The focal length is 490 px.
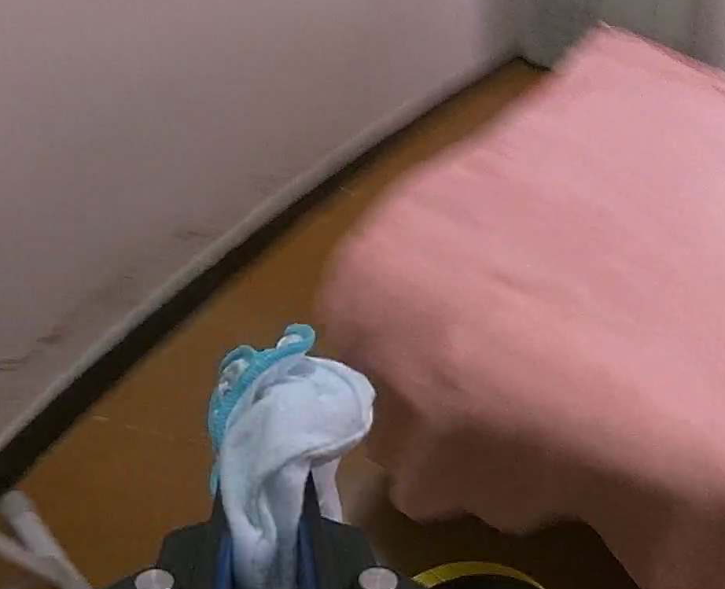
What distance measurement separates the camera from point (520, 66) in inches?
96.35

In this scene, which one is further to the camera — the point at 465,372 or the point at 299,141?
the point at 299,141

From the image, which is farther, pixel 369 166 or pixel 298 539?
pixel 369 166

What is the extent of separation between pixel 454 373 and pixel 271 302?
74.1cm

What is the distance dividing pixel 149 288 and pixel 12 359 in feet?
1.128

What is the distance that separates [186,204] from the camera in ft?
3.279

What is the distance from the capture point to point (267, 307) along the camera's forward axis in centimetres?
110.9

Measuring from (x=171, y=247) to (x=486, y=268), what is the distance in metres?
0.736

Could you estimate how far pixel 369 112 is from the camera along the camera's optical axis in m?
1.467

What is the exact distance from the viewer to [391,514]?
0.731 metres

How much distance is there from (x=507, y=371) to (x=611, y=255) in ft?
0.842

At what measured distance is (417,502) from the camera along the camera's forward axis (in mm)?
526

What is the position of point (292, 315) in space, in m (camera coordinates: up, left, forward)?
(-0.048, 0.157, 1.084)

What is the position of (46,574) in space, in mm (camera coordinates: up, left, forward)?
(-432, 484, 542)

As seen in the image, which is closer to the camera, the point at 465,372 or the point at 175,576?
the point at 175,576

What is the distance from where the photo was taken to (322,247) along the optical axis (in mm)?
1270

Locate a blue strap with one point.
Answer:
[237,379]

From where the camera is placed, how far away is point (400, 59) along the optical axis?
1508mm
